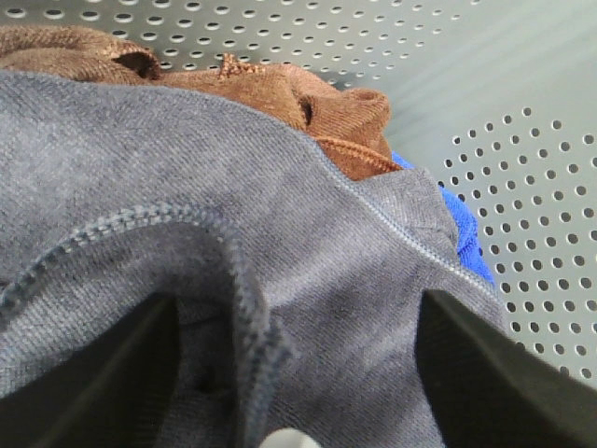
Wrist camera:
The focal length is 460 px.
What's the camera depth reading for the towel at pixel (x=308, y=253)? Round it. 18 cm
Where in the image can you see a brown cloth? (x=326, y=112)
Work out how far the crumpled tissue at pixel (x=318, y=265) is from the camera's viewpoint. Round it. Not visible
